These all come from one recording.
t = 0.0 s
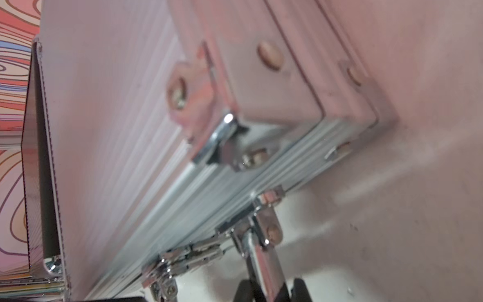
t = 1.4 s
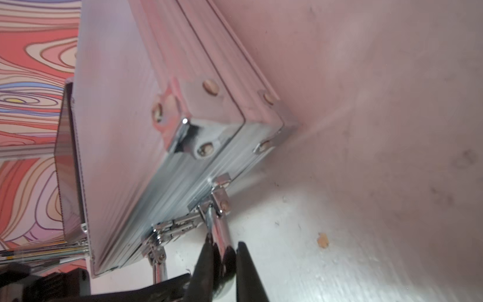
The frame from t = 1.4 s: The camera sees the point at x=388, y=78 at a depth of 8.6cm.
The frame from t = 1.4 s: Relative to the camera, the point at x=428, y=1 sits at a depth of 7.6cm.
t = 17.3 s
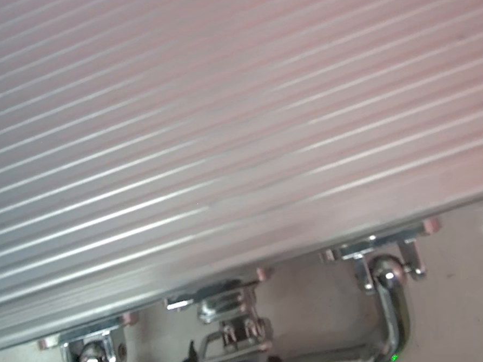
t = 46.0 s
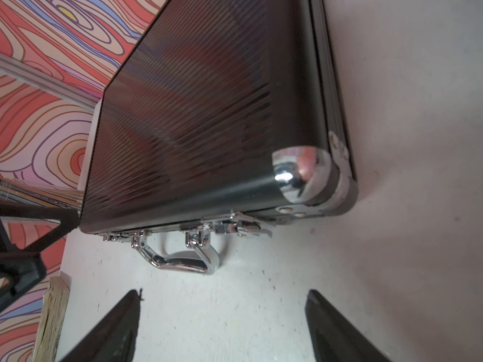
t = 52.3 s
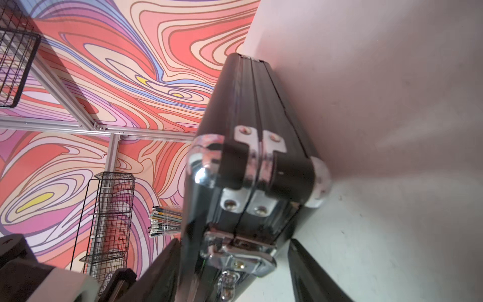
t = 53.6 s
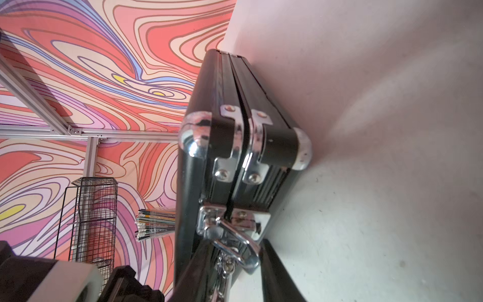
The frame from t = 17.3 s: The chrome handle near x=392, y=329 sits 12.7cm from the camera.
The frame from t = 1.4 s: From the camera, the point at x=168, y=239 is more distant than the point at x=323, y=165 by 2.7cm.
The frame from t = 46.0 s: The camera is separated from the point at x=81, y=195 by 47.8cm.
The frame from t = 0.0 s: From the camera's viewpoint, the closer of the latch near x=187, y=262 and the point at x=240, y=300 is the point at x=240, y=300.
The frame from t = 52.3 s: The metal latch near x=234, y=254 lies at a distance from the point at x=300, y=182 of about 4.8cm.
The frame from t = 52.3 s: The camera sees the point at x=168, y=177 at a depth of 75.0cm.
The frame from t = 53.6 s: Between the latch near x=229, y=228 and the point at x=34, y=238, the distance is 80.4cm.
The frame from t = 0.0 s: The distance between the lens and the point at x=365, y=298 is 9.7cm.
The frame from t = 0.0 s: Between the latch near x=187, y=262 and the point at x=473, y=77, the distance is 12.4cm.
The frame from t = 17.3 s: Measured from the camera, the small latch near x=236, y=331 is 10.9cm away.
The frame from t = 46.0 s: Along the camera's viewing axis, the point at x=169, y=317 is 19.8cm out.
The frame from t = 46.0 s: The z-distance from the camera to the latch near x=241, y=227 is 11.2cm.
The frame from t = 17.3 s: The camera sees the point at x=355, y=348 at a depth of 13.1cm.
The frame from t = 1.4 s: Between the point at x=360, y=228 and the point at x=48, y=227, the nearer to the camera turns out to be the point at x=360, y=228.
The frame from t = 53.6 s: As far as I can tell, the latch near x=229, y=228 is 9.7cm from the camera.
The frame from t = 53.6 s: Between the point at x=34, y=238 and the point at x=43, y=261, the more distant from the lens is the point at x=34, y=238.
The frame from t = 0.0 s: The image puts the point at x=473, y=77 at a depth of 6.6cm.
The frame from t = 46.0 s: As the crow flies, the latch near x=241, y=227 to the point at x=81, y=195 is 53.6cm.
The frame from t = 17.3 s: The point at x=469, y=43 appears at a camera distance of 8.5cm.
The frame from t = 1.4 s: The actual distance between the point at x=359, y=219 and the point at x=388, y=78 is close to 5.9cm.
